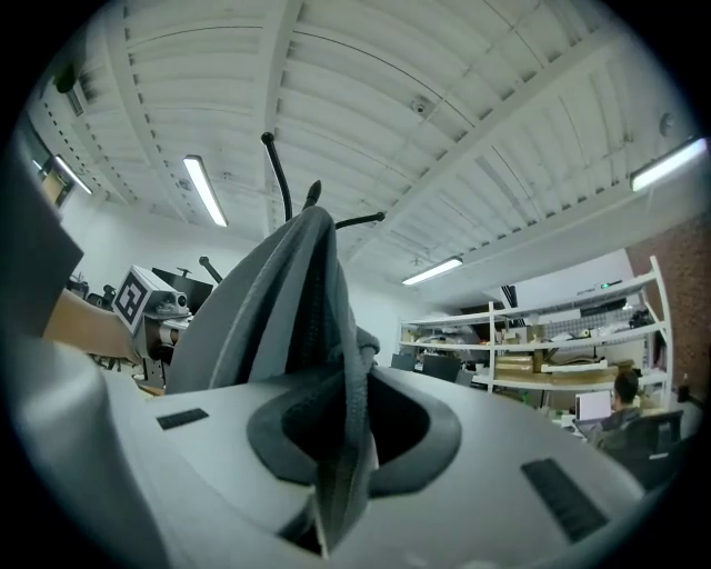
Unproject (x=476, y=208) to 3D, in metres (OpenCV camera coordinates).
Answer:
(1.374, -0.832, 1.585)

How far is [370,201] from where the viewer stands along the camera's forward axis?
73.10 inches

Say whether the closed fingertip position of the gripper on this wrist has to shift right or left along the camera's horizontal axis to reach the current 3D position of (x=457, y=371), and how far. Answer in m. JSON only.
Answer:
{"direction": "right", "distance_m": 1.204}

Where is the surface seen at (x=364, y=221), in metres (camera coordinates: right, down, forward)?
(0.020, -0.130, 0.355)

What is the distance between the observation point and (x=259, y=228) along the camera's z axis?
2.69 m

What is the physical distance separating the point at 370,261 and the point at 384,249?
580 mm

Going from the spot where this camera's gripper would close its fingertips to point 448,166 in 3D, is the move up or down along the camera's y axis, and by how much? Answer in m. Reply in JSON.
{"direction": "up", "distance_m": 0.970}

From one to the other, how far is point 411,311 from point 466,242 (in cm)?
202.7

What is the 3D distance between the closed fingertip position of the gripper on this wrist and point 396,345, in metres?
3.54

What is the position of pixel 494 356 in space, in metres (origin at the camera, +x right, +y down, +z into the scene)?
(1.674, 0.901, 1.573)

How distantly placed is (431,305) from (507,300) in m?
2.20

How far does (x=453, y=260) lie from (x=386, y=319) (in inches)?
72.75

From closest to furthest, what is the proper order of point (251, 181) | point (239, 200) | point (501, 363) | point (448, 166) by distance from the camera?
point (448, 166) < point (501, 363) < point (251, 181) < point (239, 200)

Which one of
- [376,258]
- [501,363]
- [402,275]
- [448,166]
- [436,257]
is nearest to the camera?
[448,166]

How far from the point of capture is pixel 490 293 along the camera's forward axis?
302.8 centimetres

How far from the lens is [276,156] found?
22.2 centimetres

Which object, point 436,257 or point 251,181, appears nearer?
point 251,181

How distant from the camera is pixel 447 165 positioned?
109.5 cm

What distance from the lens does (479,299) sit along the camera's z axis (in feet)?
10.87

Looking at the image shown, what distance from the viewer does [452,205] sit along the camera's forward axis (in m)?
1.64

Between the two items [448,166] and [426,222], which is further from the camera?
[426,222]

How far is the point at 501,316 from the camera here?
1813mm

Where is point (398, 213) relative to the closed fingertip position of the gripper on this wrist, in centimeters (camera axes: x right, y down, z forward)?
(47.5, -79.1, 162.9)

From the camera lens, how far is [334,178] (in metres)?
1.60

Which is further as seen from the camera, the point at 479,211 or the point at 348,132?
the point at 479,211

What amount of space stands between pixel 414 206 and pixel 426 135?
2.245 ft

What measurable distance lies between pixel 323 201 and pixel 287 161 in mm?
649
